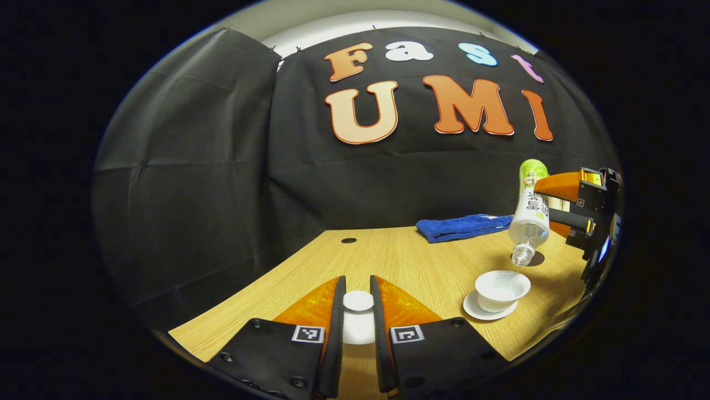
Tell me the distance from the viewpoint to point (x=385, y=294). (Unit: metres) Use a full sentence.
Seen from the camera, point (x=385, y=294) lies at a depth of 0.113 m.
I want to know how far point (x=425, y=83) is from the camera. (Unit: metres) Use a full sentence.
Along the camera's viewing axis, point (x=425, y=83) is 0.553 m out.
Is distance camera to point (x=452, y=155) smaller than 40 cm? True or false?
false
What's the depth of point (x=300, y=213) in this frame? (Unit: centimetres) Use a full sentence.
The camera sees point (x=300, y=213) at a depth of 82.0 cm.
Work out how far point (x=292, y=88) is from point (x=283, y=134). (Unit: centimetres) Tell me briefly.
Straight-line distance, point (x=292, y=88) to point (x=283, y=134): 32.5 cm.
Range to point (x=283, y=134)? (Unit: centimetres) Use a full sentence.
Measured from the camera, point (x=283, y=134) is 77.0 cm away.
